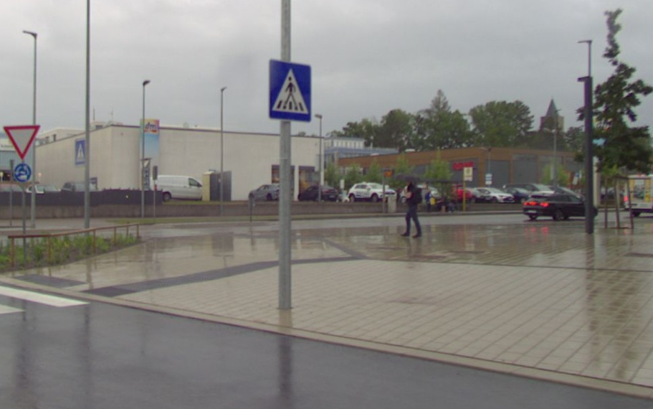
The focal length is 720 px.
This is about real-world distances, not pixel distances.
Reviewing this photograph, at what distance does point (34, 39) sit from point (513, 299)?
82.7 feet

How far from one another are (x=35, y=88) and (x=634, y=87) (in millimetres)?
22809

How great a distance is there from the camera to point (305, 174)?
74.9 m

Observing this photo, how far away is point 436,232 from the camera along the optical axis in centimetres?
5868

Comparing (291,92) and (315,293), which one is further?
(315,293)

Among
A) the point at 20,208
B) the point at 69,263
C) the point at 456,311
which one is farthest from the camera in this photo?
the point at 20,208

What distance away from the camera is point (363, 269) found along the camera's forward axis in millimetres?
12322

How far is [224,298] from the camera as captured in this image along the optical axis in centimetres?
963

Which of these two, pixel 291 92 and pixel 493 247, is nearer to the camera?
pixel 291 92

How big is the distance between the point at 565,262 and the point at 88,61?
13734 mm

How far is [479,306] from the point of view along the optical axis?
906cm

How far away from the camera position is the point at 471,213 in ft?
184

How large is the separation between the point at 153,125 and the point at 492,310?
54.9 meters

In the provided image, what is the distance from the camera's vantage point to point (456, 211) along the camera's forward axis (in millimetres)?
57198

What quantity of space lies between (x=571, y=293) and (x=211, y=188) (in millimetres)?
41421

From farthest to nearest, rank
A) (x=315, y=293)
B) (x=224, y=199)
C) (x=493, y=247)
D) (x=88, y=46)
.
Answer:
(x=224, y=199)
(x=88, y=46)
(x=493, y=247)
(x=315, y=293)

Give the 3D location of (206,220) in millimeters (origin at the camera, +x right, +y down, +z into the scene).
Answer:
(-6624, 872, 39097)

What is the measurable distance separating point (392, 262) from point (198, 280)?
3.55 metres

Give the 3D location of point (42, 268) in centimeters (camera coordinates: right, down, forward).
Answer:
(-578, 128, 1389)

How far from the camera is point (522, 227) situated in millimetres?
42615

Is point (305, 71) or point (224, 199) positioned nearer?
point (305, 71)

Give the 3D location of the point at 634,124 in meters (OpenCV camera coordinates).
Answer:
(10.31, -2.68, 27.06)

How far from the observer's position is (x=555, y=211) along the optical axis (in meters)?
41.6
